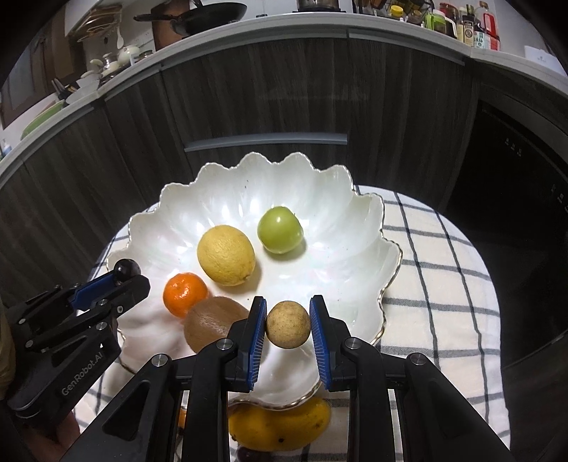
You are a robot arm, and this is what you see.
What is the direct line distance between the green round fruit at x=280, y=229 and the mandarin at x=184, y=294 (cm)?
Close to 11.0 cm.
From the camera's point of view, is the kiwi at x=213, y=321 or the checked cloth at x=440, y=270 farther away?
My answer is the checked cloth.
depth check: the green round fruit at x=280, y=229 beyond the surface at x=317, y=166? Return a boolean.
false
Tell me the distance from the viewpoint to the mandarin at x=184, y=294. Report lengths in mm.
Depth: 181 mm.
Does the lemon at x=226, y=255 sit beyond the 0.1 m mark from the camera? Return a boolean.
true
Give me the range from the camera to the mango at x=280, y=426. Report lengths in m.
It's about 0.106 m away.
